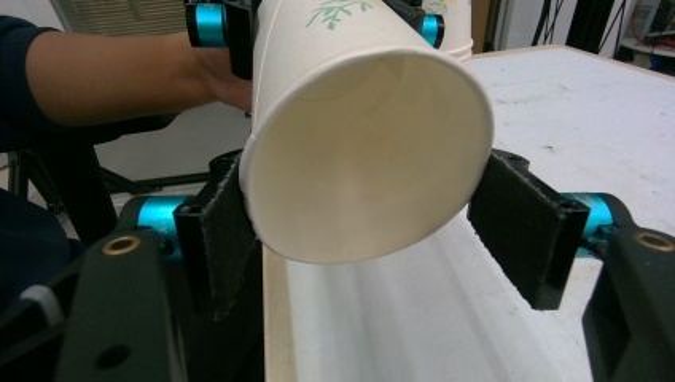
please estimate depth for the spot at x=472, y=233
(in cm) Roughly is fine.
24
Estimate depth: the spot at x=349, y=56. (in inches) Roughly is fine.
3
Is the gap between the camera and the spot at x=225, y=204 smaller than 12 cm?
yes
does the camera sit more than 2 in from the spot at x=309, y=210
yes
